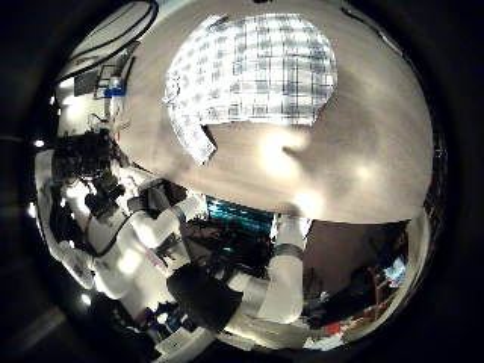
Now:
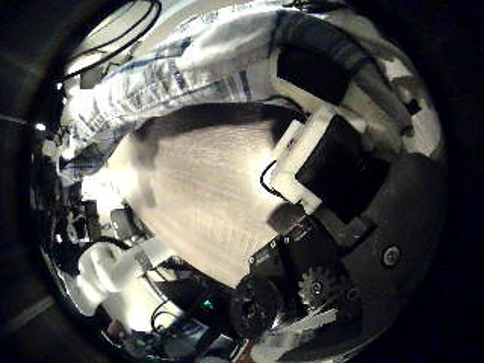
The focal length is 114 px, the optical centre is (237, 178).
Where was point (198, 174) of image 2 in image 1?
[233, 135]
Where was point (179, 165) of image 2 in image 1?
[220, 132]
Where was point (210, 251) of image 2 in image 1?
[239, 179]
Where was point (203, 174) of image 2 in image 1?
[235, 134]
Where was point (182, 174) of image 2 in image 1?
[222, 137]
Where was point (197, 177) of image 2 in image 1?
[232, 137]
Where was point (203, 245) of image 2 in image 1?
[234, 176]
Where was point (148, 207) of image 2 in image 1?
[190, 167]
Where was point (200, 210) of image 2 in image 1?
[234, 154]
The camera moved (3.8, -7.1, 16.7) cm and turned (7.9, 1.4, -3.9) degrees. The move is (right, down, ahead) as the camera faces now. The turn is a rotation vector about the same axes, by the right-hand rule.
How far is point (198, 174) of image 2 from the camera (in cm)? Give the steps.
In image 1: (233, 135)
Lens distortion: small
Corrected for the turn = (233, 135) rotated by (-7.9, -1.4, 3.9) degrees = (233, 152)
Shift in x = 233 − 198 = 35 px
Pixels from centre = 233 − 237 = -4 px
Depth = (focal length × move right − pixels from centre × move ahead) ÷ shift = (114 × 3.8 − (-4) × 16.7) ÷ 35 = (433.2 − (-66.8)) ÷ 35 = 500 ÷ 35 = 14.3 cm
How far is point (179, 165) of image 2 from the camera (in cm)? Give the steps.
In image 1: (220, 132)
Lens distortion: too large to triangulate
Estimated depth ≈ 16.0 cm
